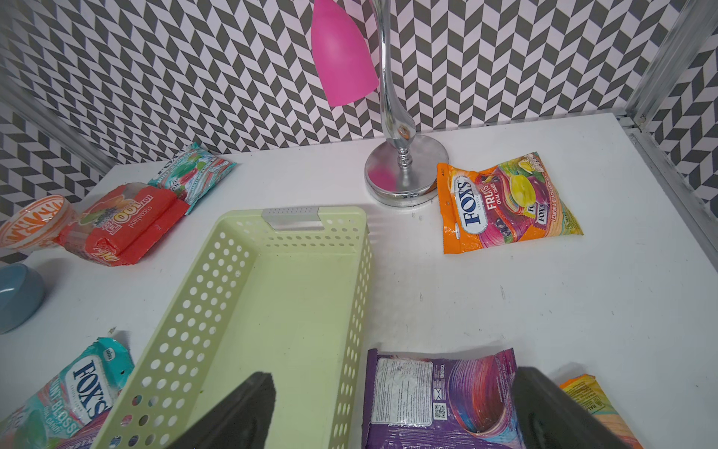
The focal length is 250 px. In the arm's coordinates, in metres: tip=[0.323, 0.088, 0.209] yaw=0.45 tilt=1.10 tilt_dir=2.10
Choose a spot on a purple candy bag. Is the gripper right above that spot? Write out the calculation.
Purple candy bag: pixel (435, 403)
Where the gripper would land: (415, 412)
Gap right in the picture ≈ 0.019 m
Gap up in the picture ≈ 0.007 m
Picture right, in the arm's axes = (cos(yaw), sin(yaw)) = (cos(0.45), sin(0.45)) = (0.900, 0.435)
Picture up, in the arm's axes = (-sin(yaw), cos(yaw)) = (-0.435, 0.900)
Move = gap right × picture right + gap up × picture up = 0.019 × (0.900, 0.435) + 0.007 × (-0.435, 0.900) = (0.014, 0.015) m
New position = tip + move = (0.323, 0.088) + (0.014, 0.015) = (0.337, 0.103) m
Distance to move = √(0.014² + 0.015²) = 0.021 m
Lined up (within 0.02 m)? 0.021 ≥ 0.02, so no
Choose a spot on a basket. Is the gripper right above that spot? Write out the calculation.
Basket: pixel (265, 309)
Where the gripper would land: (415, 412)
Gap right in the picture ≈ -0.195 m
Gap up in the picture ≈ 0.110 m
Picture right, in the arm's axes = (cos(yaw), sin(yaw)) = (cos(0.45), sin(0.45)) = (0.900, 0.435)
Picture up, in the arm's axes = (-sin(yaw), cos(yaw)) = (-0.435, 0.900)
Move = gap right × picture right + gap up × picture up = -0.195 × (0.900, 0.435) + 0.110 × (-0.435, 0.900) = (-0.223, 0.014) m
New position = tip + move = (0.323, 0.088) + (-0.223, 0.014) = (0.100, 0.102) m
Distance to move = √((-0.223)² + 0.014²) = 0.223 m
Lined up (within 0.02 m)? 0.223 ≥ 0.02, so no
